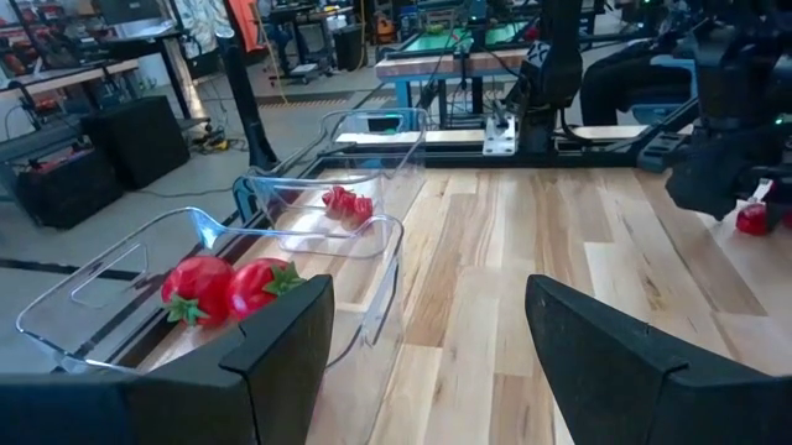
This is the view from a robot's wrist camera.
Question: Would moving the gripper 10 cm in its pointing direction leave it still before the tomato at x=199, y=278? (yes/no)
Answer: yes

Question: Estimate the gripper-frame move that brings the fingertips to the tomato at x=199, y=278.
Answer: left 19.4 cm; down 11.5 cm; forward 23.1 cm

